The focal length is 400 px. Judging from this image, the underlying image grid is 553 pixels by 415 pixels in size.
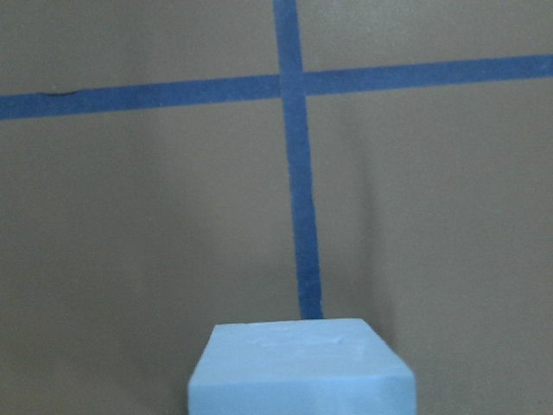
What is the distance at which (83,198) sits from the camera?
171 millimetres

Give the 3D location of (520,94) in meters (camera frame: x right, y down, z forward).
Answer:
(0.108, -0.051, 0.177)

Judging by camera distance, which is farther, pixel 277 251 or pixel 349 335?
pixel 277 251

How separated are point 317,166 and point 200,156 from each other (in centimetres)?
5.1

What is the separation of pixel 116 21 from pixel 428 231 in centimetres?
16.3

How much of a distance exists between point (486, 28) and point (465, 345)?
14.1 centimetres

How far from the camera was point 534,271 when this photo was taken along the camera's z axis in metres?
0.181

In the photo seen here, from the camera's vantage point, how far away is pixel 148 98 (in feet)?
0.567

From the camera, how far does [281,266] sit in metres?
0.176

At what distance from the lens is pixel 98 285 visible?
17.2cm

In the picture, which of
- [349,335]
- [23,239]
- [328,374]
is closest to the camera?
[328,374]

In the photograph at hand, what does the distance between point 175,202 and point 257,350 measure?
0.245ft

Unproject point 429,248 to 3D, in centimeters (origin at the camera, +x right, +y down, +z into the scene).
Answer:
(6.8, 1.7, 17.8)

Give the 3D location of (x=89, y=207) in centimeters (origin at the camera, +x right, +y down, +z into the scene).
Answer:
(-8.0, -0.1, 17.1)

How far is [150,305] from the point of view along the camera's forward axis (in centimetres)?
17.3

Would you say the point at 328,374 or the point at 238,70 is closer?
the point at 328,374

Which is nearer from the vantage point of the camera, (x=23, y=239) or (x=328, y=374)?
(x=328, y=374)

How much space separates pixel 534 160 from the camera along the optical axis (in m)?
0.177

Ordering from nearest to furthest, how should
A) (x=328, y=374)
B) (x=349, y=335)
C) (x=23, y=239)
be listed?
(x=328, y=374) → (x=349, y=335) → (x=23, y=239)

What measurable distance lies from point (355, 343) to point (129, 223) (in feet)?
0.342

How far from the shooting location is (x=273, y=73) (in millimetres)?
174

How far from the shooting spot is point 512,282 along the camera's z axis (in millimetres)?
181

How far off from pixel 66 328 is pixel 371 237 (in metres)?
0.138
